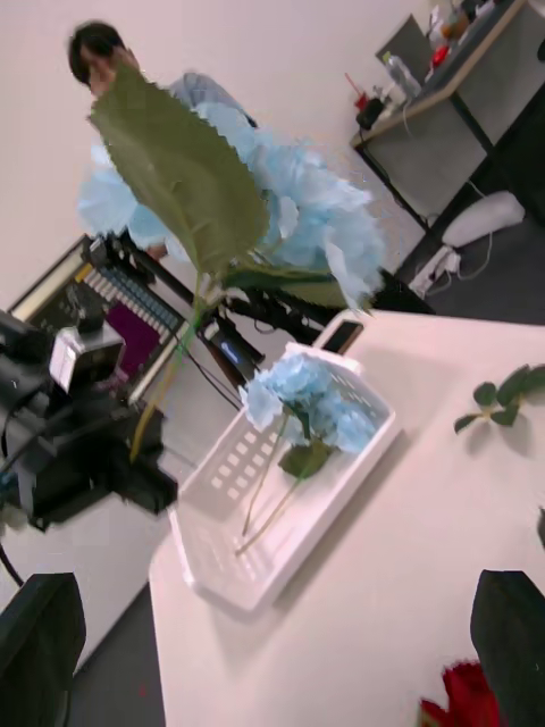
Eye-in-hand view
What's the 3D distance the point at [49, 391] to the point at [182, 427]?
6.8 ft.
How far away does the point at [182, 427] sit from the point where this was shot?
7.8 ft.
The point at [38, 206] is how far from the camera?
6.4 ft.
